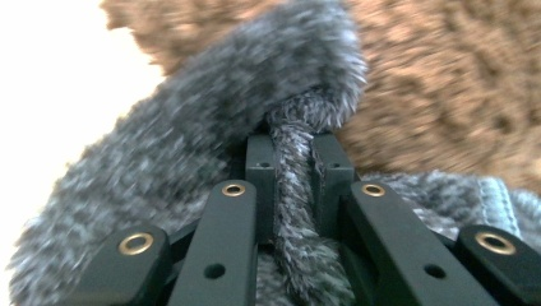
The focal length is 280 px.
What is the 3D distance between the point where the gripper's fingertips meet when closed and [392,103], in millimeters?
54

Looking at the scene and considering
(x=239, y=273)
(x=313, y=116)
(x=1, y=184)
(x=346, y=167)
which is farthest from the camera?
(x=1, y=184)

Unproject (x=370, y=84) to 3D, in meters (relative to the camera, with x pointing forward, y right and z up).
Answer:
(0.119, 0.043, 0.029)

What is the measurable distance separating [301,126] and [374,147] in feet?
0.135

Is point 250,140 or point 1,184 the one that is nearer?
point 250,140

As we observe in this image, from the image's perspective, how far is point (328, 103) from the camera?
0.341 ft

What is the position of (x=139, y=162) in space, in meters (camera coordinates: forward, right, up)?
(0.095, -0.045, -0.003)

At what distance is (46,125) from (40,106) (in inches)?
0.54

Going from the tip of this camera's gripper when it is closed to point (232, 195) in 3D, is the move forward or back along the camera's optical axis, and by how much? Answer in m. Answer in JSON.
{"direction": "back", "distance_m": 0.034}

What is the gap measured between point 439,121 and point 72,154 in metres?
0.177

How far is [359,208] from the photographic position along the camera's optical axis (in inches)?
2.73

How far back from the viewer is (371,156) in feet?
0.403

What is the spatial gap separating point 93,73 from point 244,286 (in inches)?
6.85

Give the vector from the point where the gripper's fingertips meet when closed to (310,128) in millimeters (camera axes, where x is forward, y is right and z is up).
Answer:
(-5, 10, 5)

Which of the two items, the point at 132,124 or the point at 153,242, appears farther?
the point at 132,124

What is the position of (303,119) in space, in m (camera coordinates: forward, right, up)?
(0.103, 0.012, 0.013)

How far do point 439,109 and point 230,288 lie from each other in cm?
11.7

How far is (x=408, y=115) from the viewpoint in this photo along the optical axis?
0.122 m

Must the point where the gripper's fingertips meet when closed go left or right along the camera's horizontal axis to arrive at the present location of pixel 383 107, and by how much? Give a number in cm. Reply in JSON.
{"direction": "right", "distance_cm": 4.5}

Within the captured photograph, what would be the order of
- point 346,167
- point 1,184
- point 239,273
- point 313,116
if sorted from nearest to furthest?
point 239,273 < point 346,167 < point 313,116 < point 1,184

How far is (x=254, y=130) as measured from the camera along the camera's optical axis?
10.8 cm

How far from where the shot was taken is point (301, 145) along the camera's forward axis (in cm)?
9.8

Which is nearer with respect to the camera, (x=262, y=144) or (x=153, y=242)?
(x=153, y=242)

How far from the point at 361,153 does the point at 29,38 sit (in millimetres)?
207

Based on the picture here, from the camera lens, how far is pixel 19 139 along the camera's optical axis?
13.8 centimetres

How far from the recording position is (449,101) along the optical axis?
12.1 cm

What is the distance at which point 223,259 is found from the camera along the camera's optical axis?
2.12 inches
